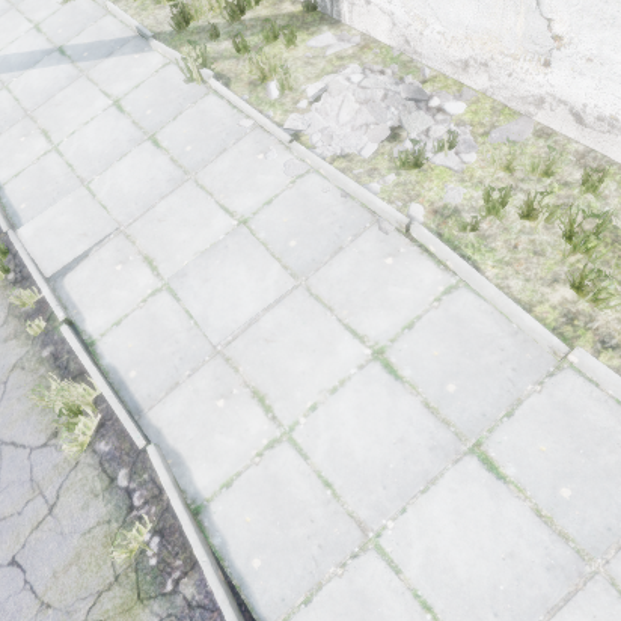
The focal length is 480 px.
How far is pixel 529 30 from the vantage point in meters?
4.36

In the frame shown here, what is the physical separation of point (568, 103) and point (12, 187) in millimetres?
6319

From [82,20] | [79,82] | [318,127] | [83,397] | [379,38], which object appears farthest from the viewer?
[82,20]

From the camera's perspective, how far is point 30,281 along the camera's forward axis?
16.9 feet

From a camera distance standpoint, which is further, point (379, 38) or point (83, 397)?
point (379, 38)

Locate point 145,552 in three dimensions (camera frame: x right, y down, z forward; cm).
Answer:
(-132, 192, 373)

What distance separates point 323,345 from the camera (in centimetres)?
427

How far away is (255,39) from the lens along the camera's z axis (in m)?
6.33

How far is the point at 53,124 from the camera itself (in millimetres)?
6320

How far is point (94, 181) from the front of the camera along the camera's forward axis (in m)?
5.68

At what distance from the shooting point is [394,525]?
3.58m

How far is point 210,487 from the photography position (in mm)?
3877

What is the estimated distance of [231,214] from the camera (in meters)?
5.09

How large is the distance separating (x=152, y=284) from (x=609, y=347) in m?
4.04

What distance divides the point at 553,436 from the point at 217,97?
516cm

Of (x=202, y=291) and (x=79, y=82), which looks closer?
(x=202, y=291)

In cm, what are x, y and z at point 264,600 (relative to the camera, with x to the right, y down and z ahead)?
(-35, 209, 348)

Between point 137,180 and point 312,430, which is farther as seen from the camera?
point 137,180

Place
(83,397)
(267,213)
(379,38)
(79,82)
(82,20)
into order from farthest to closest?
(82,20), (79,82), (379,38), (267,213), (83,397)

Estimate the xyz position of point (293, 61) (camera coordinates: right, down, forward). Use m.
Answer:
(-0.24, -3.12, 6.00)

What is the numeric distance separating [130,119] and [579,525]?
6284 mm

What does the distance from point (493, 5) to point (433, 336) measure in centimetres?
300

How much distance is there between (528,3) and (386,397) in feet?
11.4
